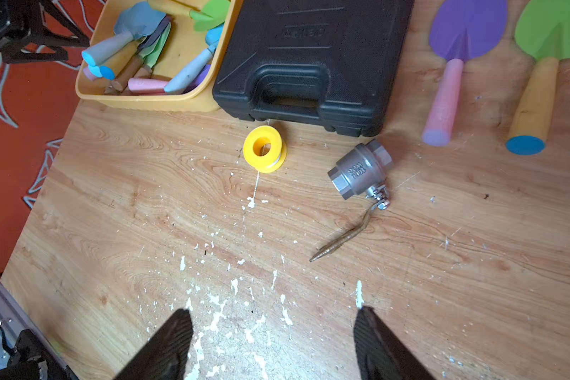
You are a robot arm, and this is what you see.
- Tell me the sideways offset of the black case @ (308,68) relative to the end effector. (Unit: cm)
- right 3.9 centimetres
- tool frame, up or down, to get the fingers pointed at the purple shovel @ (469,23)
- up
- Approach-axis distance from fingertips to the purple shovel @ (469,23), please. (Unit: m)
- approx. 0.274 metres
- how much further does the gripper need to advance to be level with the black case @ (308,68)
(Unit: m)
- approx. 0.253 metres
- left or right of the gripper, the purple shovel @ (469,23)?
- right
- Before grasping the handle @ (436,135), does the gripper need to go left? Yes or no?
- no
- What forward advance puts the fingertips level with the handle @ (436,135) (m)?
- approx. 0.177 metres
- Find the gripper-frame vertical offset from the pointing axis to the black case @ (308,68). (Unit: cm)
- up 7.7 centimetres
